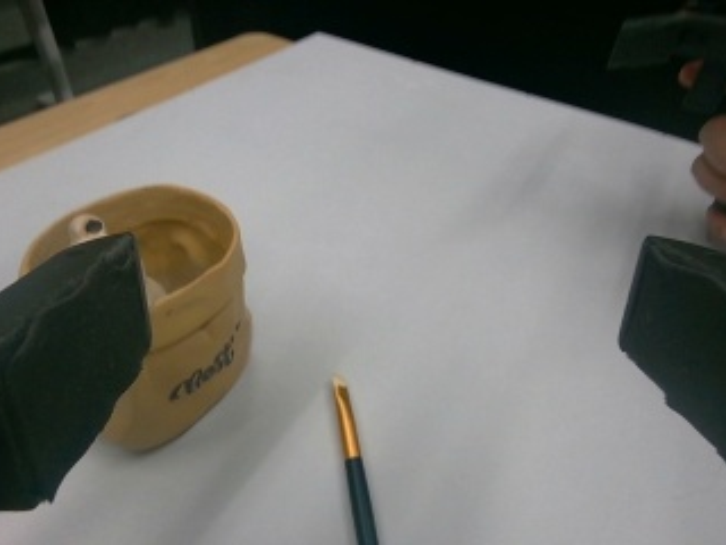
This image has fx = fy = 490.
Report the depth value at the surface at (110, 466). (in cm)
19.5

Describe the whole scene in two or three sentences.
A tan, sack-shaped pot with dark lettering on its side stands on a white surface laid over a wooden table, with a dark-handled paintbrush lying nearby. Two dark gripper fingers reach in from the left and right edges. At the upper right, part of a person's hand can be seen beside a dark object, and the background is mostly dark.

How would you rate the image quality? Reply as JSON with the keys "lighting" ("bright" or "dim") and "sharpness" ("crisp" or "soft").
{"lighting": "dim", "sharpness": "soft"}

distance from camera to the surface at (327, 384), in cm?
23.3

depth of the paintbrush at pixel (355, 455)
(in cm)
20.2

